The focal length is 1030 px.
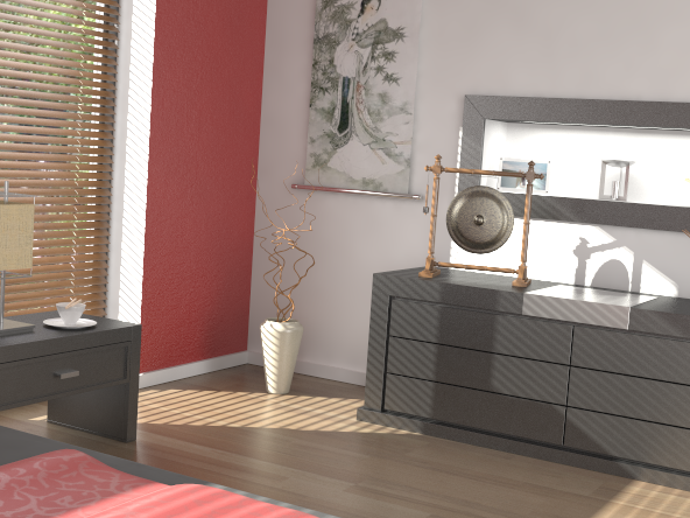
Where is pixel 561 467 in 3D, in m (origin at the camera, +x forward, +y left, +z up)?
(3.75, -0.79, -0.76)

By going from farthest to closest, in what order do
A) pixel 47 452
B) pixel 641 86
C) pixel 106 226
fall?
pixel 106 226, pixel 641 86, pixel 47 452

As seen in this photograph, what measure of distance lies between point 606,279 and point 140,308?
1991 mm

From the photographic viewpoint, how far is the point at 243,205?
16.6 feet

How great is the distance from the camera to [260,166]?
512 centimetres

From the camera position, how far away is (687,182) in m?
4.31

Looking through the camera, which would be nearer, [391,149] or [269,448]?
[269,448]

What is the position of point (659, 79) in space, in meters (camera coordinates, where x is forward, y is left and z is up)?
(4.10, -1.26, 0.72)

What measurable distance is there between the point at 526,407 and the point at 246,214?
1.86 m

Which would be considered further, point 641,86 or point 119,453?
point 641,86

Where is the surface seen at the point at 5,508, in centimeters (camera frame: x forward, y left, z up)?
(206, 67, -49)

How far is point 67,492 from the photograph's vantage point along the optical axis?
7.12ft

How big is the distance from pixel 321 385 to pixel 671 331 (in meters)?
1.79

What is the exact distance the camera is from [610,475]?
3685 mm

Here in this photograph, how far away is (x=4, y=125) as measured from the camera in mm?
4009

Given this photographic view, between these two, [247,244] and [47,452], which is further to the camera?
[247,244]

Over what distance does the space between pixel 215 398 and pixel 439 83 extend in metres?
1.70

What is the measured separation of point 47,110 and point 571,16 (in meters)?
2.19

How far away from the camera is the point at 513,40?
4.41 meters

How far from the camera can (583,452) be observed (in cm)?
378

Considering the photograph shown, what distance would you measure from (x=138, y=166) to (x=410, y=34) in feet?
4.41

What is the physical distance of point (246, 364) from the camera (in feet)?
17.0

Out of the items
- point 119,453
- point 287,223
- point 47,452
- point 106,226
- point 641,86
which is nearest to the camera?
point 47,452
